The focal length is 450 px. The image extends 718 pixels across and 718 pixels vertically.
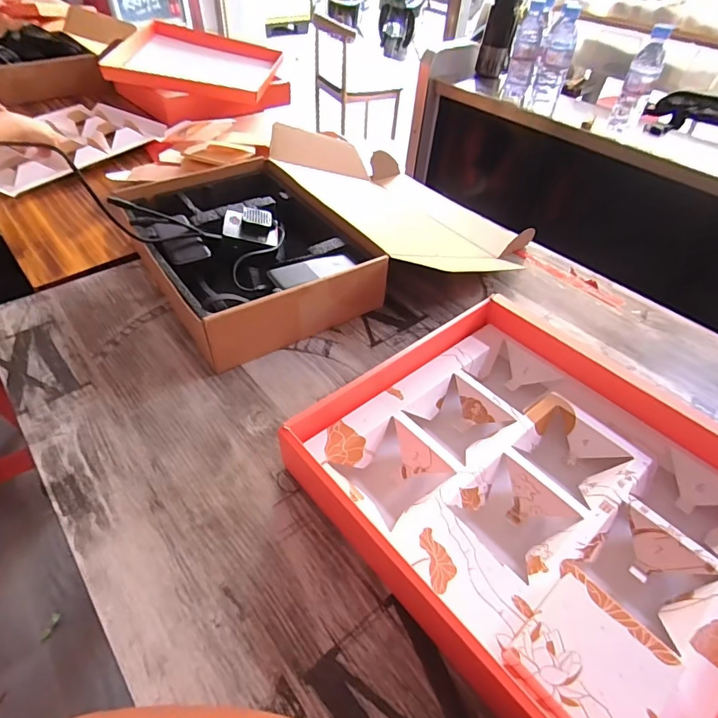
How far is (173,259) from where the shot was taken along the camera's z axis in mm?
614

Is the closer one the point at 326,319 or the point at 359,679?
the point at 359,679

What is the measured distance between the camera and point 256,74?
4.349 ft

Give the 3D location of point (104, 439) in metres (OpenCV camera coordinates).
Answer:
(-0.271, 0.086, 0.474)

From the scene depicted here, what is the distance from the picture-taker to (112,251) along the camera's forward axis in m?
0.725

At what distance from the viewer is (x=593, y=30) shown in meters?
1.241

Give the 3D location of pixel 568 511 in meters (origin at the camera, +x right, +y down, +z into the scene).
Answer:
(0.188, 0.137, 0.402)

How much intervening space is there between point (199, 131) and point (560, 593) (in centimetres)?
101.9

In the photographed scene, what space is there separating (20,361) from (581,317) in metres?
0.758

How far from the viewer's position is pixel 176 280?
1.852 feet

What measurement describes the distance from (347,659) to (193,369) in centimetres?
35.8

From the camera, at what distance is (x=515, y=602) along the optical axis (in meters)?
0.343

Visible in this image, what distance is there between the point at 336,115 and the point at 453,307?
2.356 m

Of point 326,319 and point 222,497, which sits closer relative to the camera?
point 222,497

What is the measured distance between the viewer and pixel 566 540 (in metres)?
0.381

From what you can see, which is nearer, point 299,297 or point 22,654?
point 299,297

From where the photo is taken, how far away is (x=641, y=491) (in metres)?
0.436

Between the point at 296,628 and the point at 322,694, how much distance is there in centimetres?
4.9

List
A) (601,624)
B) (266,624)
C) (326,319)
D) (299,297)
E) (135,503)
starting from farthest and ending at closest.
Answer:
1. (326,319)
2. (299,297)
3. (135,503)
4. (266,624)
5. (601,624)

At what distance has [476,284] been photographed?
0.704 m

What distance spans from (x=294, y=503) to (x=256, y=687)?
14.7 cm

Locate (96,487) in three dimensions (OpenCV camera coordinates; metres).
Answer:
(-0.257, 0.126, 0.434)

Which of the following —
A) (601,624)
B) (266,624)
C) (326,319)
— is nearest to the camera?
(601,624)
